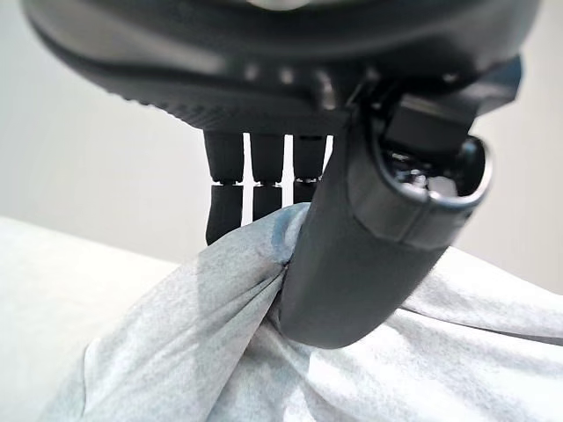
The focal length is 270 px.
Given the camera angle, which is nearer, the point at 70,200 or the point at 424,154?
the point at 424,154

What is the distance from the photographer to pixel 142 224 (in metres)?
0.530

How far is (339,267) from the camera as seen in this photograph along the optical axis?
0.070 meters

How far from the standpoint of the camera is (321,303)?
0.082 m

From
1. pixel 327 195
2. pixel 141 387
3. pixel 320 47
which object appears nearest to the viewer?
pixel 320 47

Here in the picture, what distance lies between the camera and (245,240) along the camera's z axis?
0.356 ft

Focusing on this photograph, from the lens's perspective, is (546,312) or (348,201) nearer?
(348,201)

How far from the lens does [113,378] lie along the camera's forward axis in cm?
10.7

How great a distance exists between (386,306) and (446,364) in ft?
0.214

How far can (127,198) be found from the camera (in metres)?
0.529

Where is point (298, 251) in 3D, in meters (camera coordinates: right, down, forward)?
(0.001, 0.009, 0.082)

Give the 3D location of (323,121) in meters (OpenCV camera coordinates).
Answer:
(0.007, -0.025, 0.067)

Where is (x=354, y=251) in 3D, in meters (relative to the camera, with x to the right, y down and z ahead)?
(0.015, 0.008, 0.065)

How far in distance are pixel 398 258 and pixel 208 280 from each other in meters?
0.076

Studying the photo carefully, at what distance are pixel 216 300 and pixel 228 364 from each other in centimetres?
2.6

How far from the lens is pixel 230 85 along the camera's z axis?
0.051 metres

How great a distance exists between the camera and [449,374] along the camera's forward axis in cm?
11.4

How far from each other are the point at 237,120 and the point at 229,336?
80 mm

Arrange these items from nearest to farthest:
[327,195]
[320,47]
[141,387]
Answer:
[320,47] → [327,195] → [141,387]

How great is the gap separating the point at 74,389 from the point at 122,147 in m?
0.521

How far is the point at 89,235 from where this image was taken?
20.59 inches

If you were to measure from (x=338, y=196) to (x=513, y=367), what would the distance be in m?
0.122

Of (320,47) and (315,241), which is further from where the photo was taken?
(315,241)
